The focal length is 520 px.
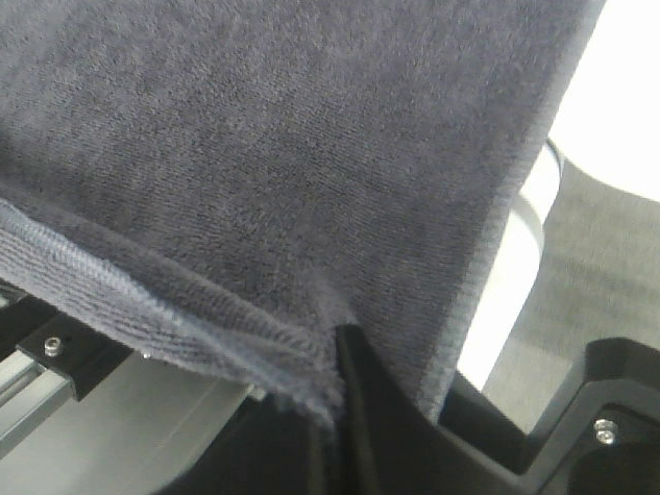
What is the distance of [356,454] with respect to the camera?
0.233 ft

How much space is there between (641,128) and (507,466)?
7.47 inches

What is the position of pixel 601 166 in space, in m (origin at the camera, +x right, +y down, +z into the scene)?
(0.107, -0.032, 0.207)

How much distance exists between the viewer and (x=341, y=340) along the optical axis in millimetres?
107

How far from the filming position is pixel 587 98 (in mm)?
197

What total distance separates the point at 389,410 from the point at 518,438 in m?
0.25

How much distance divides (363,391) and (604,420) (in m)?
0.18

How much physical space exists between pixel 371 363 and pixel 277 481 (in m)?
0.04

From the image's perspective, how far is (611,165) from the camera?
0.672 feet

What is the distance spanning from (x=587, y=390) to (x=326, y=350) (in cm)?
17.3

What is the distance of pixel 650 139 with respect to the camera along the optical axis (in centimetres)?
19.4

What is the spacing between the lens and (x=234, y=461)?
68mm

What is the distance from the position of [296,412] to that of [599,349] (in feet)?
0.68

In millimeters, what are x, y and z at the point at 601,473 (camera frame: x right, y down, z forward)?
(106, 89, 209)

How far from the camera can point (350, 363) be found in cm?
9.7

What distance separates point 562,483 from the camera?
21.8cm

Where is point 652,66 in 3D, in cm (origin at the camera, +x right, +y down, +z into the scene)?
(11.4, -6.4, 18.4)

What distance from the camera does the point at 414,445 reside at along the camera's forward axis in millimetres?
72
